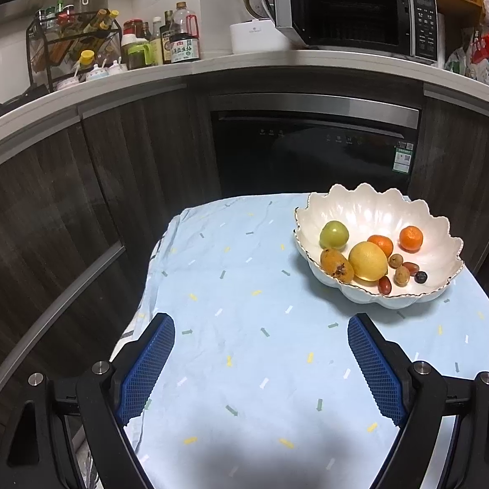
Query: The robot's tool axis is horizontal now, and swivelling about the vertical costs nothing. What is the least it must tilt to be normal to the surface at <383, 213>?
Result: 45 degrees
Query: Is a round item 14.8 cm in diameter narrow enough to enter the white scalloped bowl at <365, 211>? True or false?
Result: true
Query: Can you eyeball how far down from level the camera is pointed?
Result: 39 degrees
